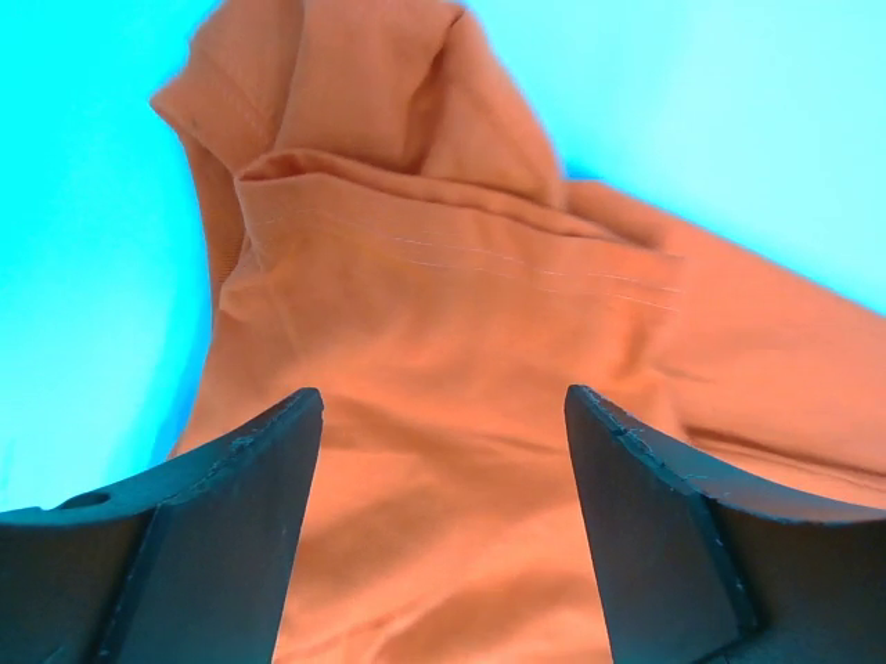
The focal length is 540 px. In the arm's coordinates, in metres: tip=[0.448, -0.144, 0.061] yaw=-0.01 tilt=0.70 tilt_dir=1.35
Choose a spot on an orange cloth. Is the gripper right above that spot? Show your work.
Orange cloth: at (413, 266)
Going straight down, the gripper lands at: (422, 358)
Gap right in the image ≈ -0.003 m
Gap up in the image ≈ 0.033 m
Image right, in the arm's axes = (cos(yaw), sin(yaw)) = (cos(-0.01), sin(-0.01)) = (1.000, -0.010)
Image up, in the arm's axes = (-sin(yaw), cos(yaw)) = (0.010, 1.000)
Move = gap right × image right + gap up × image up = -0.003 × (1.000, -0.010) + 0.033 × (0.010, 1.000) = (-0.003, 0.033) m
New position = tip + move = (0.448, -0.144) + (-0.003, 0.033) = (0.445, -0.111) m
Distance to move = √((-0.003)² + 0.033²) = 0.033 m
Lined up (within 0.02 m)? 0.033 ≥ 0.02, so no
